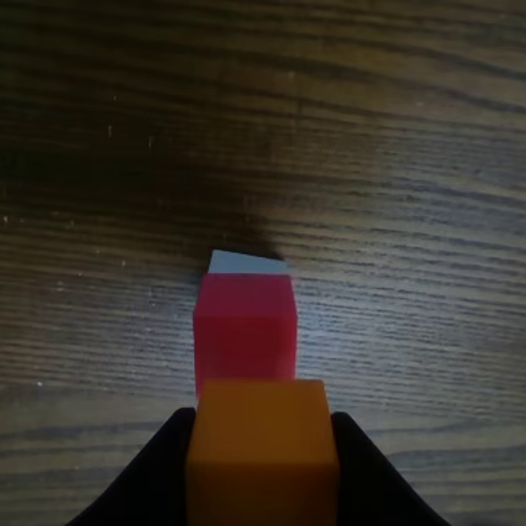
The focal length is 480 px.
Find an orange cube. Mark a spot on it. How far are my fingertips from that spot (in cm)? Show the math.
Where the fingertips would meet: at (256, 439), depth ≈ 9.6 cm
Orange cube: at (260, 469), depth ≈ 7.7 cm
Ahead = object depth − fingertip depth = 7.7 − 9.6 = -1.9 cm
Right of the fingertips ≈ 0.1 cm
Down from the fingertips ≈ -0.2 cm
Straight-line distance = √(ahead² + right² + down²) = √((-1.9)² + 0.1² + (-0.2)²) = 1.9 cm
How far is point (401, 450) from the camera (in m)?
0.193
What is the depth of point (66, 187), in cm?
15.7
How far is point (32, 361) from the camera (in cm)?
17.8
